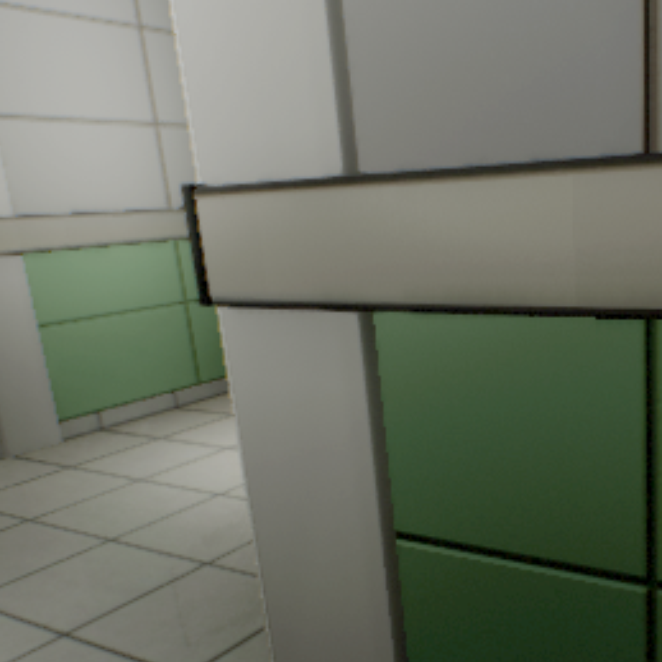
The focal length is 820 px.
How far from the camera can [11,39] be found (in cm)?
456

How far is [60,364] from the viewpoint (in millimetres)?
4691

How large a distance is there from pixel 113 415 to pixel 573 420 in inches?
163

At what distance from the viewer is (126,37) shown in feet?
16.4

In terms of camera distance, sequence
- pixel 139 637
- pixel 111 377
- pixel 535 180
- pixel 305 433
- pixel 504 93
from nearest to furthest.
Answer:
1. pixel 535 180
2. pixel 504 93
3. pixel 305 433
4. pixel 139 637
5. pixel 111 377

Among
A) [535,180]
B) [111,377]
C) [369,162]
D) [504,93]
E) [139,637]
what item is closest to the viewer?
[535,180]

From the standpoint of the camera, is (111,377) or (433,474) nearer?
(433,474)

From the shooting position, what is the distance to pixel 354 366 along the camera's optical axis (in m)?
1.22

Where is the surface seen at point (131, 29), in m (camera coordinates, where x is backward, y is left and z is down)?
(-5.03, 1.00, -1.58)

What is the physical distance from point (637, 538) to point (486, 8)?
0.68 metres

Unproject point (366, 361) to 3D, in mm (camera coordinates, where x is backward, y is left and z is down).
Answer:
(-1211, -59, 49)

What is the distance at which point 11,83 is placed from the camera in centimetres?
455

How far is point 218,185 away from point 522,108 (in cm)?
51

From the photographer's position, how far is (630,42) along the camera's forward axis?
909 mm

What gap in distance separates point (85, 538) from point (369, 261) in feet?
7.85

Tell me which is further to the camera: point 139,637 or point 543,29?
point 139,637

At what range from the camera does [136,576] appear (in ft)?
9.04

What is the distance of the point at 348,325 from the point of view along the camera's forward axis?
1.22 meters

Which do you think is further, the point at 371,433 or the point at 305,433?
the point at 305,433

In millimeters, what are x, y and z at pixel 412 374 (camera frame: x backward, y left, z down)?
(-1189, -124, 66)

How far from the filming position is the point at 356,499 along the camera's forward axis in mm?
1268

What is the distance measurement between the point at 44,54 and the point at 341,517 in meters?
3.98

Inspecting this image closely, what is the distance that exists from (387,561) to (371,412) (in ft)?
0.79
